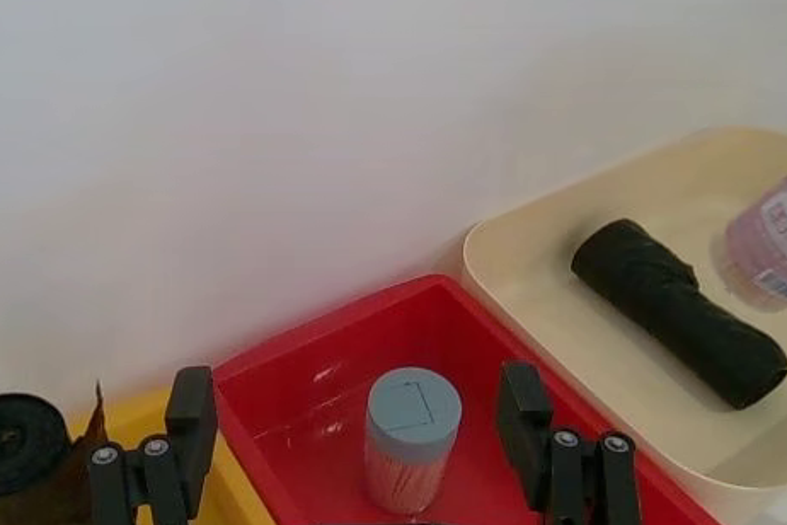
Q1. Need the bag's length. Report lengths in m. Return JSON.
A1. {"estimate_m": 0.173}

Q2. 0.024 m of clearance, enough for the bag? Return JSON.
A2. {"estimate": false}

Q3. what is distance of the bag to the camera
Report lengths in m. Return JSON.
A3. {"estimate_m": 0.481}

